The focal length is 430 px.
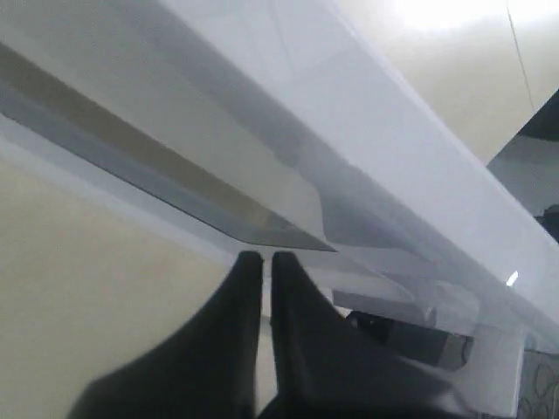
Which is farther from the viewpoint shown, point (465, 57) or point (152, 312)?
point (465, 57)

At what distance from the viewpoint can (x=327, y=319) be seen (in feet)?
0.278

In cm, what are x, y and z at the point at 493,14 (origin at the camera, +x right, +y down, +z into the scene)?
(31.7, -25.9, 64.1)

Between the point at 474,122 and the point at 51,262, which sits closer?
the point at 51,262

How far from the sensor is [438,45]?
551mm

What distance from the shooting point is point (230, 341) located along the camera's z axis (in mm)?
75

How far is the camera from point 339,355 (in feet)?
0.228

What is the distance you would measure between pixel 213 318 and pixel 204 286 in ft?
0.892

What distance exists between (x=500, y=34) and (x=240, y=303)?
70.7 centimetres

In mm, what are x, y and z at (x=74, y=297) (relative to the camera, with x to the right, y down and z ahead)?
(-136, 72, 291)

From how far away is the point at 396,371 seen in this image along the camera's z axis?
0.065 m

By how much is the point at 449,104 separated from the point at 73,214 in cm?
46.6

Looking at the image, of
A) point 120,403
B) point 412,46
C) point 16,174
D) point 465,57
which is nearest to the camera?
point 120,403

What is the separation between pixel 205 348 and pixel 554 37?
92.1 centimetres

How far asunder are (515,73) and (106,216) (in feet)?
2.119

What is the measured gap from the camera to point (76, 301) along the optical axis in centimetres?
29.1

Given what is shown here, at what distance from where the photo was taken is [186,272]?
0.339 meters

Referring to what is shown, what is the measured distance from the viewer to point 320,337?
0.252 ft

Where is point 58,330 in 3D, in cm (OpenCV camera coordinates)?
(-14.3, 9.2, 28.3)

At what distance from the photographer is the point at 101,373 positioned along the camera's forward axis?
0.299m

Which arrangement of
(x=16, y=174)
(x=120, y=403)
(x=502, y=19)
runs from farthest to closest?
1. (x=502, y=19)
2. (x=16, y=174)
3. (x=120, y=403)

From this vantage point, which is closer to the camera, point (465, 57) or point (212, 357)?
point (212, 357)

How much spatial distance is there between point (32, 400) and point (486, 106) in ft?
2.037
